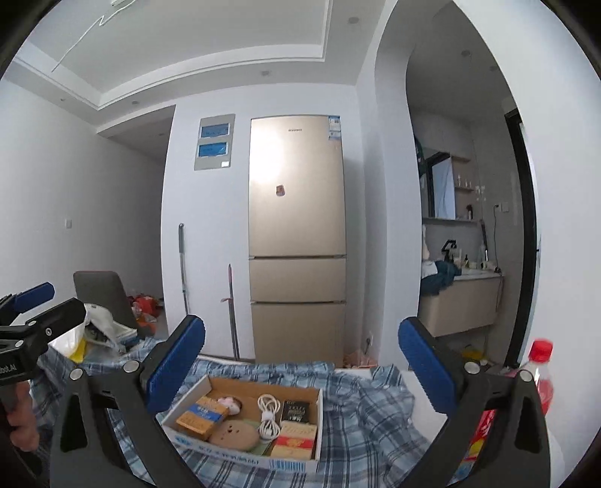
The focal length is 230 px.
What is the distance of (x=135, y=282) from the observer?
274.6 centimetres

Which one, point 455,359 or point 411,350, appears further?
point 411,350

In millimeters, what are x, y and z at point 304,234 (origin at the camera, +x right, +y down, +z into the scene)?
(23, -83, 1206)

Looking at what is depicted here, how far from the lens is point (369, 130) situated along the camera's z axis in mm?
1463

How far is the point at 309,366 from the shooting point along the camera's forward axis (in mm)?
537

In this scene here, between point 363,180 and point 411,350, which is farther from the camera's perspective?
point 363,180

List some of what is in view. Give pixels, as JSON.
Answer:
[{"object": "red-capped bottle", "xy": [541, 379]}]

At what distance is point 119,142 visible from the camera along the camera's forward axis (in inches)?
86.09

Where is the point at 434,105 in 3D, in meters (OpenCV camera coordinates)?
(1.245, -1.341, 1.550)

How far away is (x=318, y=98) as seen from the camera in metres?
1.670

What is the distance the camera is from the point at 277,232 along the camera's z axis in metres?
1.209

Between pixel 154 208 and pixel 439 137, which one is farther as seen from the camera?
pixel 154 208

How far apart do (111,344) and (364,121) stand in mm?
1970

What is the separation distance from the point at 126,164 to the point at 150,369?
3.619m

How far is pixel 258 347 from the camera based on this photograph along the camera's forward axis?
1.239 m

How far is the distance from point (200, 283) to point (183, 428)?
5.353 feet

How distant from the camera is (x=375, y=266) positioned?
1.484 meters

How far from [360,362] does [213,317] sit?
118.9cm
